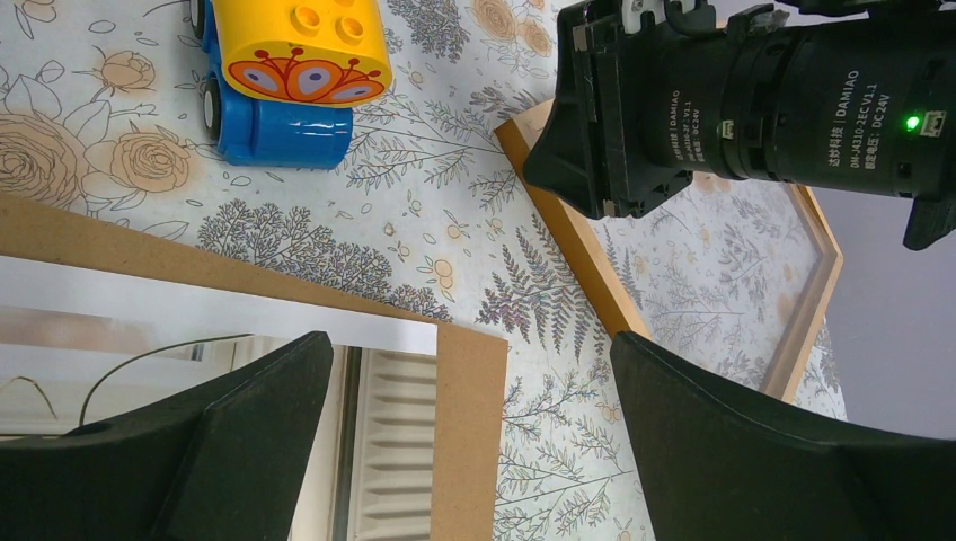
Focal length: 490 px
- Determine if the wooden moulding @ (519, 132) is positioned left of the end effector.
- Nope
- Report the distance the wooden moulding @ (519, 132) lies ahead of the fingertips along the gripper's heading. In cm, please.
- Estimated 18.3 centimeters.
